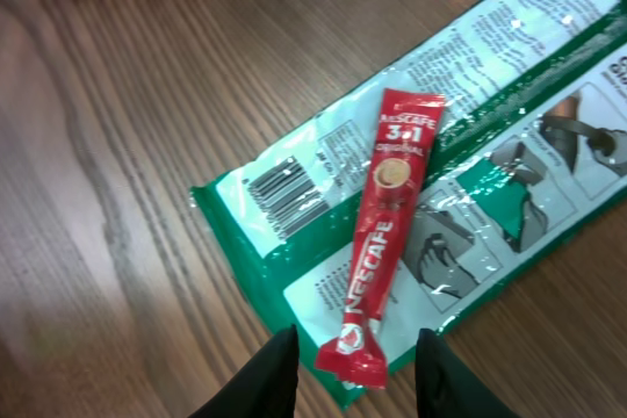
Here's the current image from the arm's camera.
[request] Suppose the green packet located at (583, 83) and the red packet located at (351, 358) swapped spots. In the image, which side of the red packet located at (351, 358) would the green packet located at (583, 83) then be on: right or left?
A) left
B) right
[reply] A)
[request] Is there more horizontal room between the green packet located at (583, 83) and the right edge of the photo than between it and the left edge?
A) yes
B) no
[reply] B)
